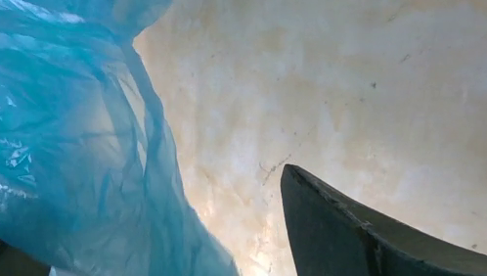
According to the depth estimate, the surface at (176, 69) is 316 millimeters from the camera.
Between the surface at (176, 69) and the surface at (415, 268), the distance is 266 millimeters.
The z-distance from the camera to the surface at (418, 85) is 176 millimeters.
